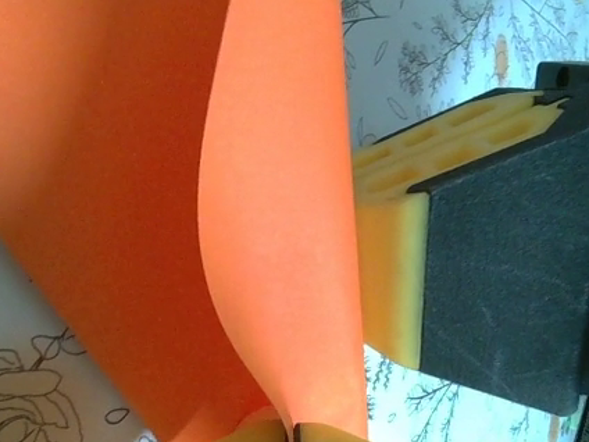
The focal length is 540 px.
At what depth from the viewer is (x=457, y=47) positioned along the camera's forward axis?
0.697 feet

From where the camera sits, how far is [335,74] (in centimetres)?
8.4

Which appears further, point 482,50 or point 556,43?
point 556,43

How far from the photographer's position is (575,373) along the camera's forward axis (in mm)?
104

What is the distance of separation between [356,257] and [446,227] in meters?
0.017

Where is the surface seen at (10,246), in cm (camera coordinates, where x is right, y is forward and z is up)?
(-4.2, 7.8, -0.4)

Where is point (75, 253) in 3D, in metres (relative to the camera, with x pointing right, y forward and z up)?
(-0.034, 0.084, -0.005)

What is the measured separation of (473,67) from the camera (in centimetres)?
22.6

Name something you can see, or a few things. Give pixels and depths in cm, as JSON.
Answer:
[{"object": "paper", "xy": [278, 195], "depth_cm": 8.4}]

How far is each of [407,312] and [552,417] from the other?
305 millimetres

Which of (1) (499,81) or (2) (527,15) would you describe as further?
(2) (527,15)

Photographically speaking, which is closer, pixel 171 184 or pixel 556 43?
pixel 171 184

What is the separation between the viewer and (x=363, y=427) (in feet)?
0.359

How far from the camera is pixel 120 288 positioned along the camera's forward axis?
8.8 cm

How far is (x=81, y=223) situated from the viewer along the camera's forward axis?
8.3cm

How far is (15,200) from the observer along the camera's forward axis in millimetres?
78

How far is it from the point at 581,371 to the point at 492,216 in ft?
0.130
